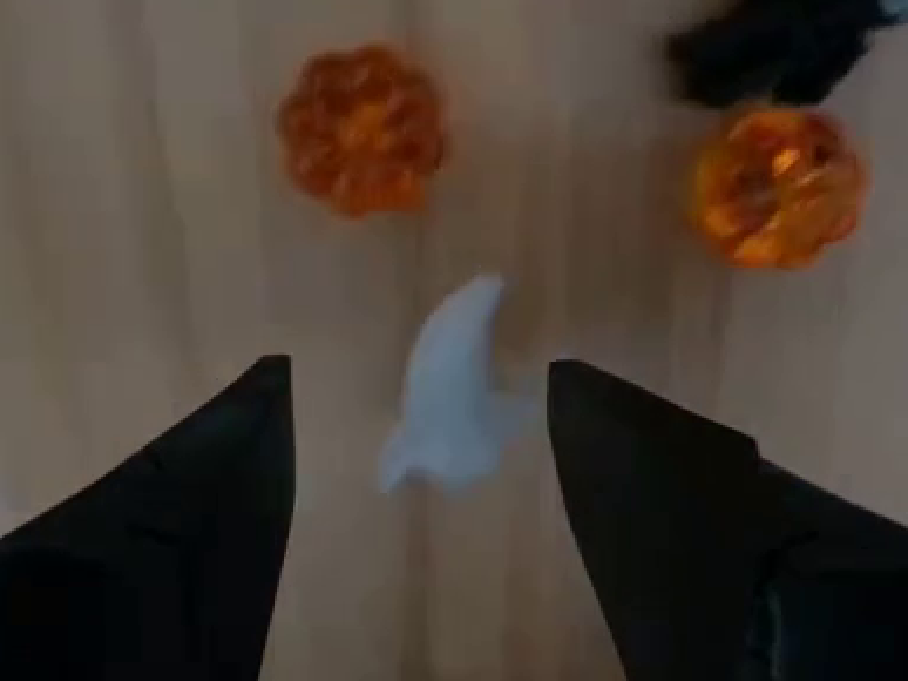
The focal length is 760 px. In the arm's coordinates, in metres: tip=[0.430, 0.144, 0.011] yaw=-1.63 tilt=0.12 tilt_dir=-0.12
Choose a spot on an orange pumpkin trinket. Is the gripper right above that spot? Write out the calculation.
Orange pumpkin trinket: at (360, 109)
Going straight down, the gripper lands at: (438, 373)
Gap right in the picture ≈ -0.011 m
Gap up in the picture ≈ 0.040 m
Picture right, in the arm's axes = (cos(yaw), sin(yaw)) = (cos(-1.63), sin(-1.63)) = (-0.059, -0.998)
Picture up, in the arm's axes = (-sin(yaw), cos(yaw)) = (0.998, -0.059)
Move = gap right × picture right + gap up × picture up = -0.011 × (-0.059, -0.998) + 0.040 × (0.998, -0.059) = (0.041, 0.009) m
Goal = tip + move = (0.430, 0.144) + (0.041, 0.009) = (0.471, 0.153) m
Distance to move = √(0.041² + 0.009²) = 0.042 m
Lined up (within 0.02 m)? 0.042 ≥ 0.02, so no
